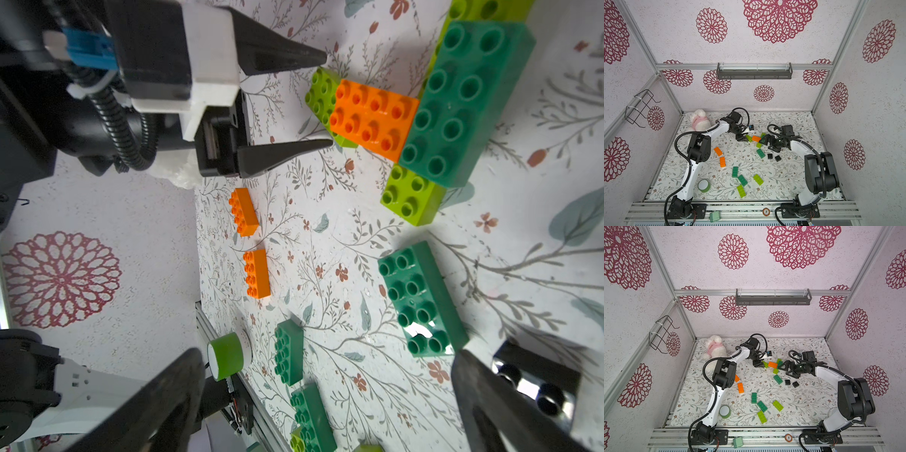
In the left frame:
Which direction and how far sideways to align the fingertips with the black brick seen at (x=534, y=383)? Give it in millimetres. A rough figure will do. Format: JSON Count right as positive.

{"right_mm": 97}

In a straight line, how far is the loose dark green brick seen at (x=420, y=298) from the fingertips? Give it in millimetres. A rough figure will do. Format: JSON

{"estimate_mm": 88}

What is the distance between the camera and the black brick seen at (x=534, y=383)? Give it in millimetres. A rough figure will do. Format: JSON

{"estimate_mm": 120}

